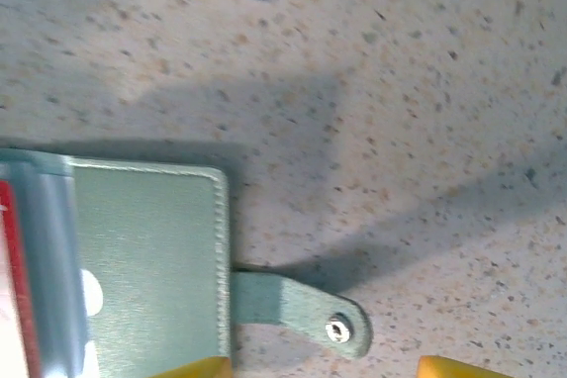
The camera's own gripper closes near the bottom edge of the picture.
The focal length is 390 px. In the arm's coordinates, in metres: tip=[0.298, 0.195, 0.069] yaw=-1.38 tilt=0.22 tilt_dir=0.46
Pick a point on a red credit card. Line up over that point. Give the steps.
Red credit card: pixel (16, 253)
Going straight down, the gripper lands at: (332, 283)
Gap right in the image ≈ -0.117 m
Gap up in the image ≈ 0.016 m
Image right, in the arm's axes = (cos(yaw), sin(yaw)) = (cos(-1.38), sin(-1.38)) = (0.190, -0.982)
Image up, in the arm's axes = (-sin(yaw), cos(yaw)) = (0.982, 0.190)
Move = gap right × image right + gap up × image up = -0.117 × (0.190, -0.982) + 0.016 × (0.982, 0.190) = (-0.007, 0.118) m
New position = tip + move = (0.298, 0.195) + (-0.007, 0.118) = (0.291, 0.313) m
Distance to move = √((-0.007)² + 0.118²) = 0.118 m
Lined up to begin with (within 0.02 m)? 0.118 ≥ 0.02, so no
